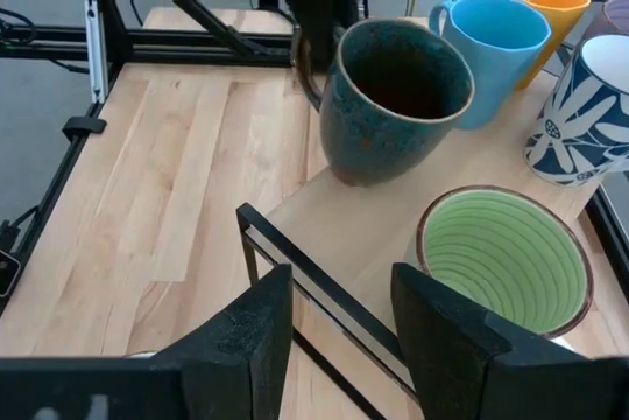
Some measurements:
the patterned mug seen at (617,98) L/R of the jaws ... Right
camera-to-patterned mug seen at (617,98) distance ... 0.266 metres
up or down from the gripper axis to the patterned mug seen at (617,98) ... Up
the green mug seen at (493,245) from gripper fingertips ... 0.158 metres
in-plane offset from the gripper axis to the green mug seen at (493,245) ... 0.102 metres right / 0.044 metres down
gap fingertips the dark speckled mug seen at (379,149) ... 0.169 metres
